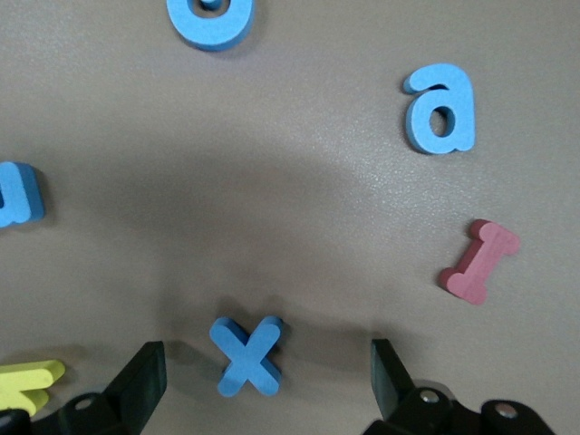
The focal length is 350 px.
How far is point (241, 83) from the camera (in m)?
0.136
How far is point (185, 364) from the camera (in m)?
0.150
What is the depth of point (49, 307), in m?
0.147
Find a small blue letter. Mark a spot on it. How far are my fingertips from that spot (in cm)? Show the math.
Where the fingertips would meet: pixel (268, 346), depth ≈ 16.4 cm
Small blue letter: pixel (451, 100), depth ≈ 12.9 cm
Forward = object depth - fingertip depth = 12.9 - 16.4 = -3.5 cm
Right of the fingertips ≈ 7.0 cm
Down from the fingertips ≈ -10.4 cm
Distance = √(forward² + right² + down²) = √((-3.5)² + 7.0² + (-10.4)²) = 13.0 cm
